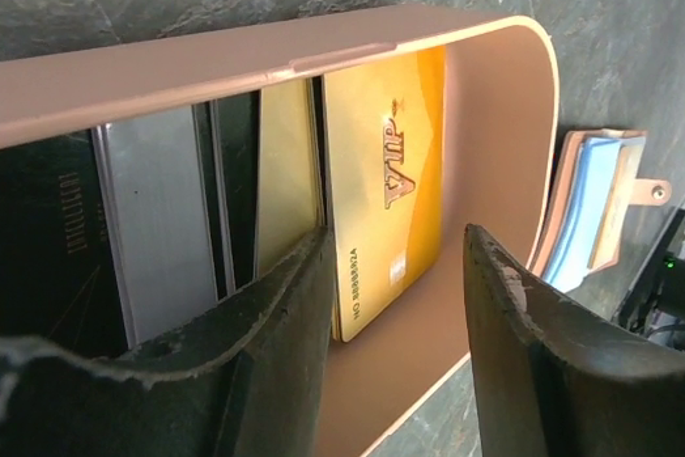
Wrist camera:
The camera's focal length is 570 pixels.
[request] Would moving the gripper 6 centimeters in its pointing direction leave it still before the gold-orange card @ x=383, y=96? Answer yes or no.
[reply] no
